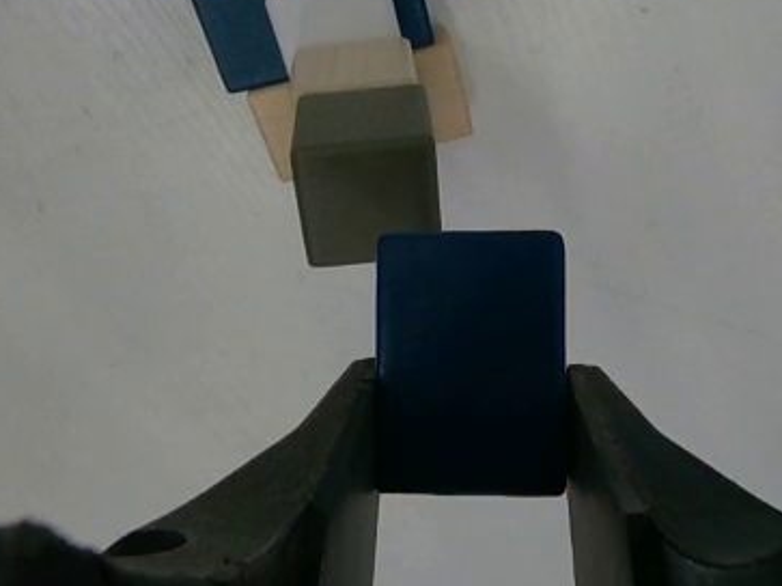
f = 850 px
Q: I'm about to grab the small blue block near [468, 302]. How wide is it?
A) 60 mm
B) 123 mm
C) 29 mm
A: C) 29 mm
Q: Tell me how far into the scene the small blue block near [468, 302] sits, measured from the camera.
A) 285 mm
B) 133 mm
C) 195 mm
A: B) 133 mm
